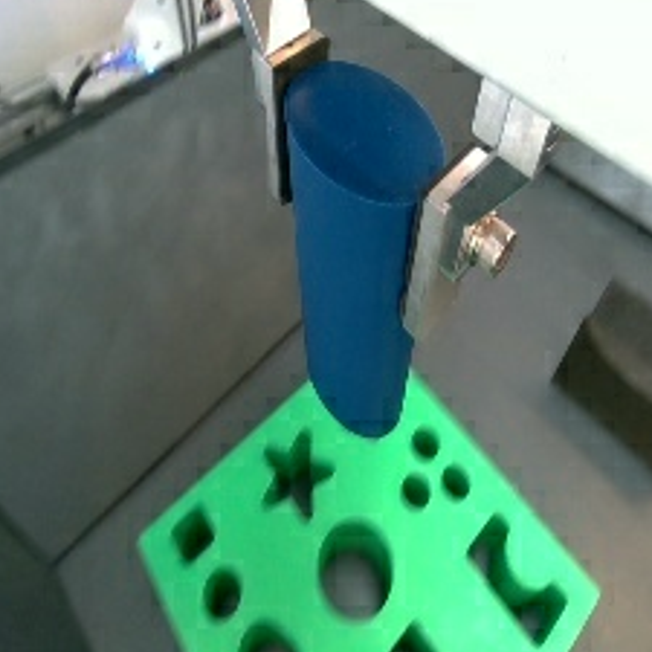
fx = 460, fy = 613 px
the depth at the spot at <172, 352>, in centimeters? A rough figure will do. 40
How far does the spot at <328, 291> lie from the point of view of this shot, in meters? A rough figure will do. 0.15
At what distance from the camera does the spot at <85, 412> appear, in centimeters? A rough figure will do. 37
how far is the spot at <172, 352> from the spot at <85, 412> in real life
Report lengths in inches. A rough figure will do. 3
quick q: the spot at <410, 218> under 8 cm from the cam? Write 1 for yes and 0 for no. 0
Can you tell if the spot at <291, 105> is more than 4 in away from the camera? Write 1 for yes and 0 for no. 1
